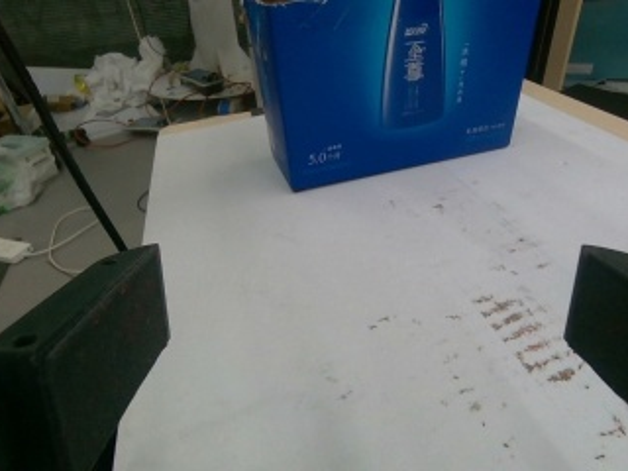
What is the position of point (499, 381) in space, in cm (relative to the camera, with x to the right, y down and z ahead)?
(10.2, 8.0, 23.1)

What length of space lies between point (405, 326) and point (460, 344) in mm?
35

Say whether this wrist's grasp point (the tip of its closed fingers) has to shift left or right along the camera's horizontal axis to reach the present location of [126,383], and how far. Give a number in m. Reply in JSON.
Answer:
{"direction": "left", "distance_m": 0.045}

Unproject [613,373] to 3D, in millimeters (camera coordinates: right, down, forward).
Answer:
(58, 27, 80)

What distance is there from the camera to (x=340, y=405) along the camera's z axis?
9.01 inches

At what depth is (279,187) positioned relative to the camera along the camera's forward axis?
17.00 inches

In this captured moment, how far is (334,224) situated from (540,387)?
199 mm

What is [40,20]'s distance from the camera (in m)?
2.744

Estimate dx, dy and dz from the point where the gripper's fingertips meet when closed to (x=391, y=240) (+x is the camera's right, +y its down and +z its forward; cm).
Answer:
(5.1, -0.2, 23.2)

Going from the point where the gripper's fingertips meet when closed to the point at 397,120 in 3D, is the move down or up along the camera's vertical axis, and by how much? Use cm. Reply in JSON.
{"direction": "up", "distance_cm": 11.5}

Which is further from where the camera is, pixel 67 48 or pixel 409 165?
pixel 67 48

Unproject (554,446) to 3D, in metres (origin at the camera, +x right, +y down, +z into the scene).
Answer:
(0.115, 0.101, 0.199)

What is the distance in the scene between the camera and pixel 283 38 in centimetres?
33.6

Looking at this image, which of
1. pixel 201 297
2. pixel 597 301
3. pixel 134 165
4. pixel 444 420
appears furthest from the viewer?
pixel 134 165

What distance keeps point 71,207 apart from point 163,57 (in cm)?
135.5

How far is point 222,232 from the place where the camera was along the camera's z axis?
1.232 ft

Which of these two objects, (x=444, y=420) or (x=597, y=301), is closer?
(x=597, y=301)

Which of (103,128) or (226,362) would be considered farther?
(103,128)

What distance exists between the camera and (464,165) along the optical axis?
0.435 meters

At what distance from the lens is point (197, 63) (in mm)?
2712

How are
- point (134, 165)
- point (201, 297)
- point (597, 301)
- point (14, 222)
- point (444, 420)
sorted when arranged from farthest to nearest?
point (134, 165) → point (14, 222) → point (201, 297) → point (444, 420) → point (597, 301)

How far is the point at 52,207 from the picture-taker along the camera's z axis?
1.878 meters

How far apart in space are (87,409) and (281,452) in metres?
0.170

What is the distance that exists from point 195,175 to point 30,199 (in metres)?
1.864

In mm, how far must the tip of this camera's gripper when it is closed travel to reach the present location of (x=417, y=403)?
147

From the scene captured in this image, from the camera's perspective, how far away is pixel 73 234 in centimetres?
167.6

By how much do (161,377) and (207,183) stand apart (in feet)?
0.804
